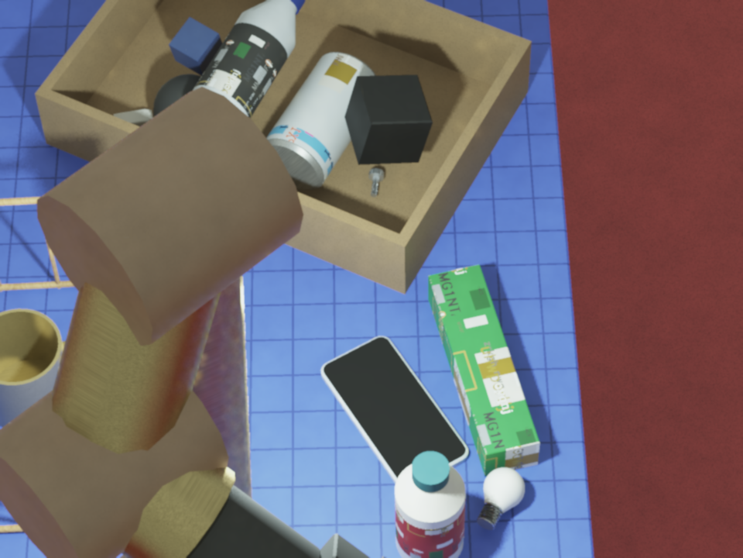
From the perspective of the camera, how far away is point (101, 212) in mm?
1182

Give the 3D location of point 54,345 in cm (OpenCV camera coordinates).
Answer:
(-27.4, 5.7, 188.8)

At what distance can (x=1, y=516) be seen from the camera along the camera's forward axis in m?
1.84

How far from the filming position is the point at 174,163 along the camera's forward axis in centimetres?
120.0

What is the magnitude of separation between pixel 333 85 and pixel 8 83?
0.33 metres

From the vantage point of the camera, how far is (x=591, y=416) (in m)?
2.84

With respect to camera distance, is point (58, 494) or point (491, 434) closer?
point (58, 494)

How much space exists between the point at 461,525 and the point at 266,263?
343mm

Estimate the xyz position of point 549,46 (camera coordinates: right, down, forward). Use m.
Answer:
(0.172, -0.225, 2.121)

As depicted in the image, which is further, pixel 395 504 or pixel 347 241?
pixel 347 241

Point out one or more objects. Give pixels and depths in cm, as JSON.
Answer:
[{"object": "can", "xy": [318, 120], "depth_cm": 199.0}, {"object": "bolt", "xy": [375, 178], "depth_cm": 201.9}]

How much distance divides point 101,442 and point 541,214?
82.0 centimetres

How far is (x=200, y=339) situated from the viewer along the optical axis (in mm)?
1259

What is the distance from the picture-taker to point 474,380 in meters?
1.87

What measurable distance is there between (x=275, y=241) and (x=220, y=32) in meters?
0.93

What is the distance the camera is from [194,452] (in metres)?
1.29

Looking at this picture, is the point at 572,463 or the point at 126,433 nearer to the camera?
the point at 126,433

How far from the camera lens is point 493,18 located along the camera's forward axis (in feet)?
7.03
